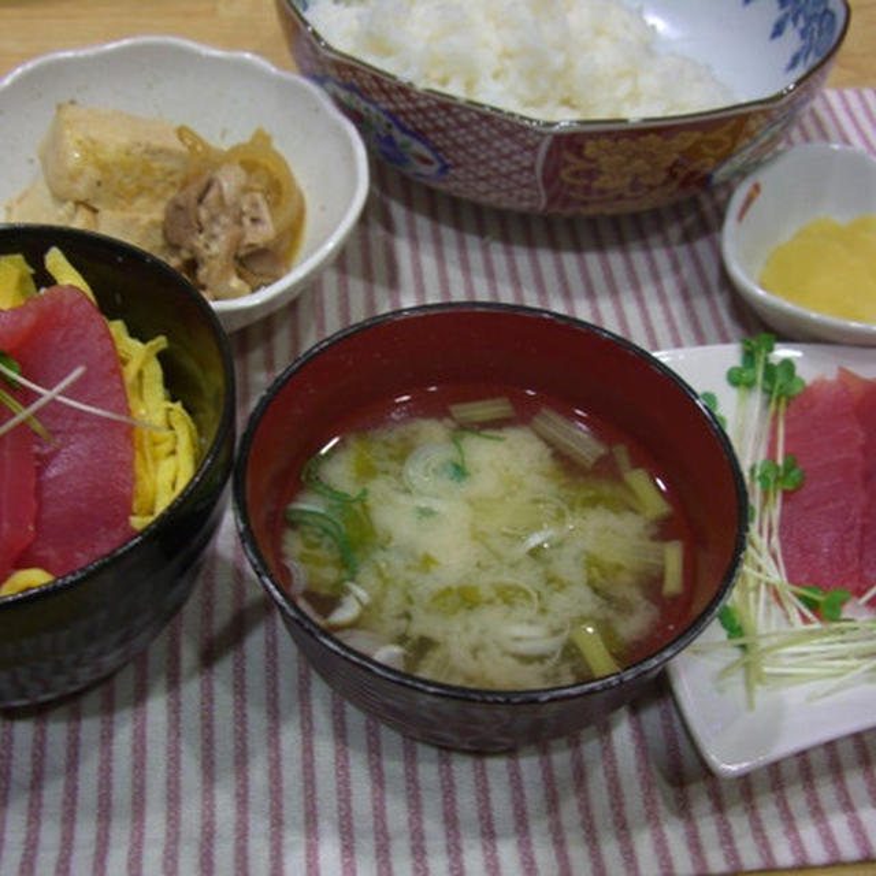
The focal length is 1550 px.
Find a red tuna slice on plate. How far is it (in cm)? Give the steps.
Pixel: (824, 490)
Edges: (824, 378), (827, 589)
Size in pixels = sqrt((827 - 824)^2 + (589 - 378)^2) = 211 px
True size ≈ 5.2 cm
Distance from the camera = focal length * true size / size in pixels = 1550 * 5.2 / 211 = 38.2 cm
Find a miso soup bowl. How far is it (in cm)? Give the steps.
Pixel: (479, 364)
Edges: (237, 459), (742, 520)
Size in pixels = sqrt((742 - 237)^2 + (520 - 459)^2) = 509 px
True size ≈ 11.4 cm
Distance from the camera = focal length * true size / size in pixels = 1550 * 11.4 / 509 = 34.7 cm
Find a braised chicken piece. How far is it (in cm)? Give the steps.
Pixel: (223, 233)
Edges: (200, 177), (247, 293)
Size in pixels = sqrt((247 - 200)^2 + (293 - 177)^2) = 125 px
True size ≈ 3.3 cm
Distance from the camera = focal length * true size / size in pixels = 1550 * 3.3 / 125 = 40.9 cm
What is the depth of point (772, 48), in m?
0.495
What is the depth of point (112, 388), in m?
0.329
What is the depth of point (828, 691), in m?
0.344
